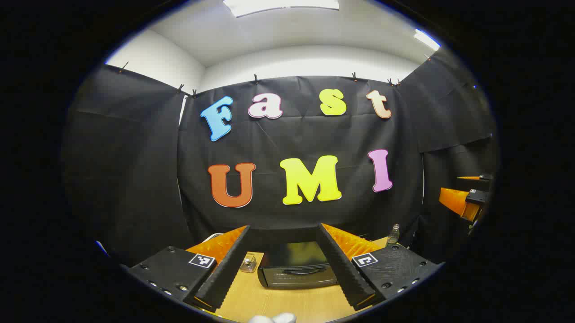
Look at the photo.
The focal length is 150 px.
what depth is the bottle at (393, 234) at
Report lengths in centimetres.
40.4 centimetres
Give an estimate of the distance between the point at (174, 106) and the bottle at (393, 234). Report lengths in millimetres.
1550 millimetres
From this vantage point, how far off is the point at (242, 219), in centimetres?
73.6 centimetres
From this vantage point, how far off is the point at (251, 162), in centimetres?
81.5 centimetres
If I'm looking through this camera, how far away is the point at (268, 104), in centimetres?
84.7 centimetres
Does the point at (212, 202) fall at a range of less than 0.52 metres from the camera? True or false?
false
